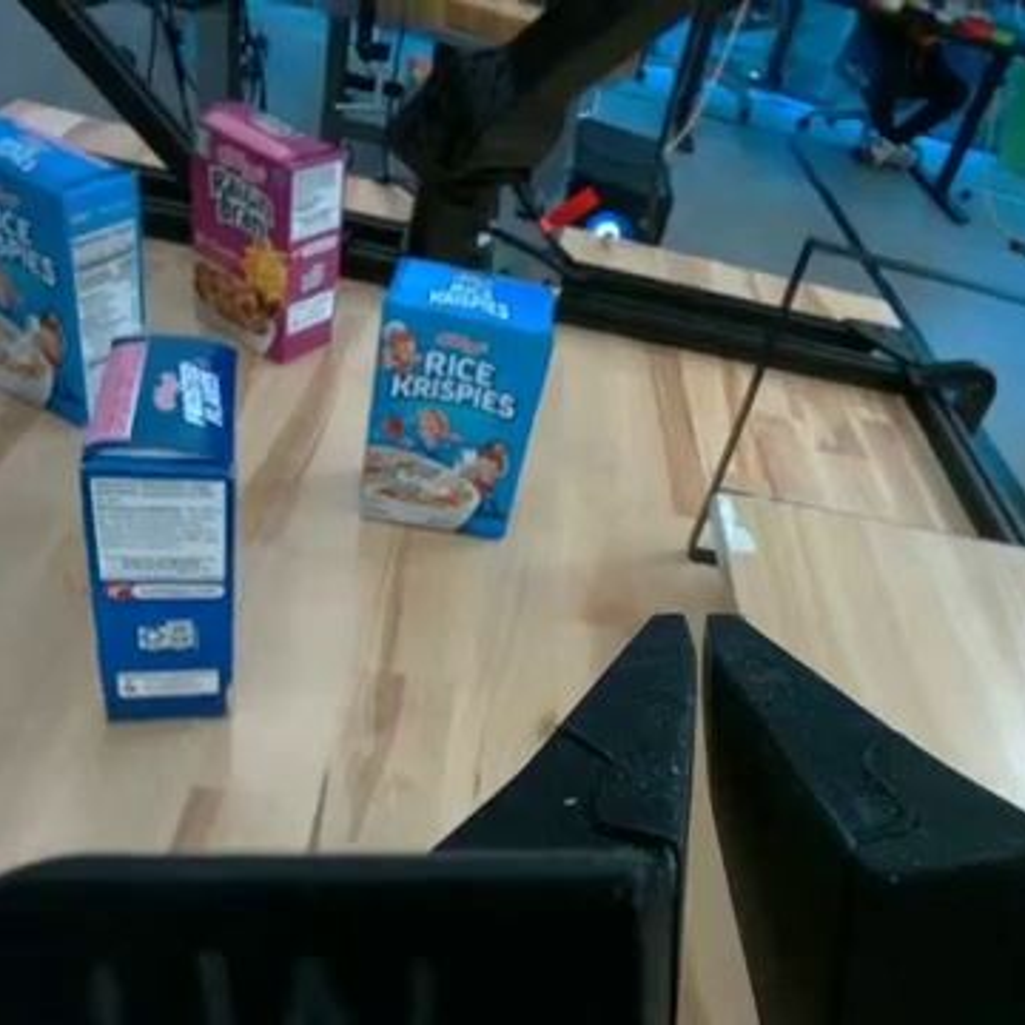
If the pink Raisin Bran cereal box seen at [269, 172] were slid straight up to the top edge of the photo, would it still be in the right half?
no

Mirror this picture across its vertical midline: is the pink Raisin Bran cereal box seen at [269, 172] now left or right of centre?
right

